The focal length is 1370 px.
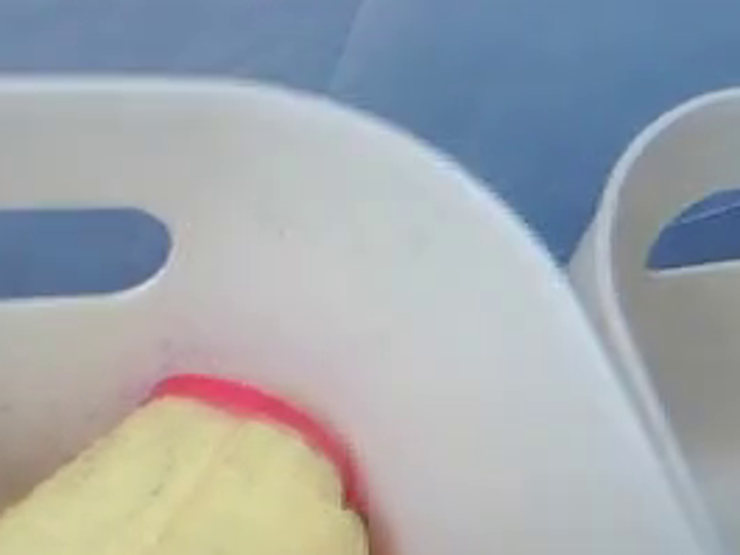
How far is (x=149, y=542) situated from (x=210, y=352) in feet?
0.140

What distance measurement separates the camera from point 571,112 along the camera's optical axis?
512mm

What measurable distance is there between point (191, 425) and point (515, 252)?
77 millimetres

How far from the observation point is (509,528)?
22.8cm

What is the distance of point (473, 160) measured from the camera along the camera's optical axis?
1.697ft

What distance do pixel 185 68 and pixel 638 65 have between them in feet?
0.538

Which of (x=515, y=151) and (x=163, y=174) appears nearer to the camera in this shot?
(x=163, y=174)

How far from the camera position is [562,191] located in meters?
0.543

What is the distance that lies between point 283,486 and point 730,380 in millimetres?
148

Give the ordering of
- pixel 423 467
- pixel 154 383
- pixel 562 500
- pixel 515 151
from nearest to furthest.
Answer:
pixel 562 500 → pixel 423 467 → pixel 154 383 → pixel 515 151

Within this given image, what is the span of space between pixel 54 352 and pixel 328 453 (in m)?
0.057

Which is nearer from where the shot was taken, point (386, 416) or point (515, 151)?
point (386, 416)

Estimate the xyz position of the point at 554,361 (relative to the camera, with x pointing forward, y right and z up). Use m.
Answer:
(0.217, 0.029, -0.013)

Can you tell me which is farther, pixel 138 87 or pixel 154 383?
pixel 154 383

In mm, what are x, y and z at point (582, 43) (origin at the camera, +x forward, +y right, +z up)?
(487, 72, 80)

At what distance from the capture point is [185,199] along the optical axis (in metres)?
0.236

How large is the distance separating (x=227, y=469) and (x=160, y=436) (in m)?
0.016

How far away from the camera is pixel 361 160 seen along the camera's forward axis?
0.751 feet

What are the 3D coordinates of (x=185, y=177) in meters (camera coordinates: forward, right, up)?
(0.232, -0.031, 0.017)

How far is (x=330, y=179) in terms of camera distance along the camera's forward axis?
232 mm

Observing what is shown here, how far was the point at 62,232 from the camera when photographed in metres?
0.422

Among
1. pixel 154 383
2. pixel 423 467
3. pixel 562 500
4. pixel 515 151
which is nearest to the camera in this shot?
pixel 562 500

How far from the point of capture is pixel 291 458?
264 mm
